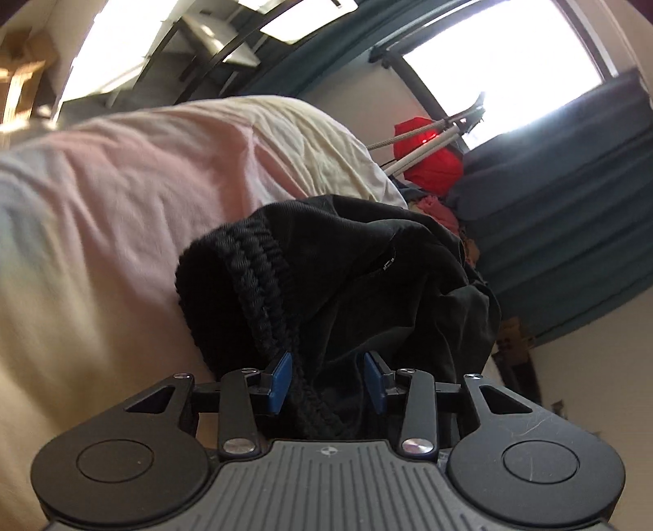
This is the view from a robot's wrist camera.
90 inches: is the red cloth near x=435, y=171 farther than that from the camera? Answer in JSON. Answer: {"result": false}
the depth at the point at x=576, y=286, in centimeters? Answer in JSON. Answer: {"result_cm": 169.1}
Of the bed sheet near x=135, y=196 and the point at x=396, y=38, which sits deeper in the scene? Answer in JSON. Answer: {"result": "point at x=396, y=38"}
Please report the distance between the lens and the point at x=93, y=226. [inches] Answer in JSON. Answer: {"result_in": 5.9}
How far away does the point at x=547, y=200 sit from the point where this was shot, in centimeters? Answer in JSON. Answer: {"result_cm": 149.7}
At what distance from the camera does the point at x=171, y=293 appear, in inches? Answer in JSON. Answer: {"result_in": 7.0}
